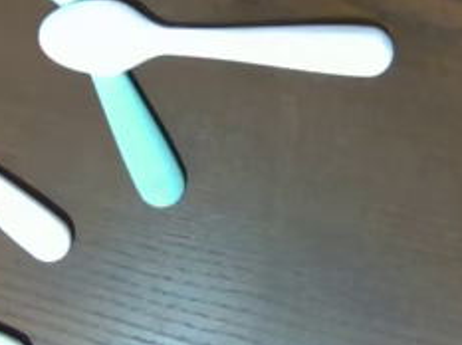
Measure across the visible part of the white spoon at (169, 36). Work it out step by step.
True size ≈ 15.8 cm
Endpoints: (40, 36), (389, 38)
Size in pixels = sqrt((389 - 40)^2 + (38 - 36)^2) = 349 px
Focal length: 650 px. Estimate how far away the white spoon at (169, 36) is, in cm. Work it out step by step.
Distance = focal length * true size / size in pixels = 650 * 15.8 / 349 = 29.4 cm
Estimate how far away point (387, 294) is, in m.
0.30
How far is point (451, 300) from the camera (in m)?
0.30
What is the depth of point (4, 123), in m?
0.30
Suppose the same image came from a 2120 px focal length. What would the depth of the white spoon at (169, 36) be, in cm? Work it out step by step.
Distance = focal length * true size / size in pixels = 2120 * 15.8 / 349 = 96.0 cm
